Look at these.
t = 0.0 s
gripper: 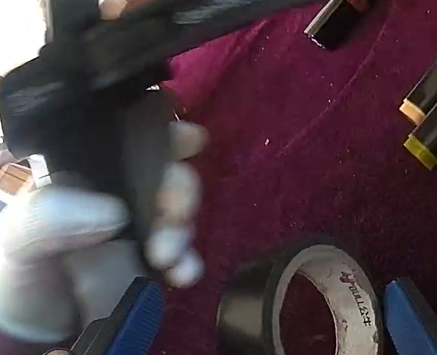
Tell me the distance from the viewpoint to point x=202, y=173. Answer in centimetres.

28.2

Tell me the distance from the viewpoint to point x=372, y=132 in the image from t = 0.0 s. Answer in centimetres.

15.4

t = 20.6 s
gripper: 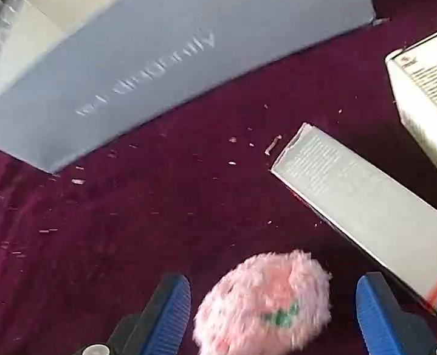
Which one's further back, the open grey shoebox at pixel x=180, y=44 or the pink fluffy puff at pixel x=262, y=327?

open grey shoebox

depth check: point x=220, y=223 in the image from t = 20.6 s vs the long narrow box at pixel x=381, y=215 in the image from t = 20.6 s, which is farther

point x=220, y=223 in the image from t = 20.6 s

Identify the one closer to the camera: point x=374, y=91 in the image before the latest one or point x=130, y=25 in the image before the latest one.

point x=130, y=25 in the image before the latest one

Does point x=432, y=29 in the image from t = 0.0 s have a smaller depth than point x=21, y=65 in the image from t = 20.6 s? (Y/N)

Y

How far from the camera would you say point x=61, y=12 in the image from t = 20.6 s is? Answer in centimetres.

33.3

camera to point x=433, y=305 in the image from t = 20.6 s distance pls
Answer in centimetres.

9.6

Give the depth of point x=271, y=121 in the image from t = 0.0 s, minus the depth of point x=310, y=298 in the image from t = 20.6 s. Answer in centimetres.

11.3

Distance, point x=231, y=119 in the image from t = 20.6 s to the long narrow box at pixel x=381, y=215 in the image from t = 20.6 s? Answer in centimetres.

12.1

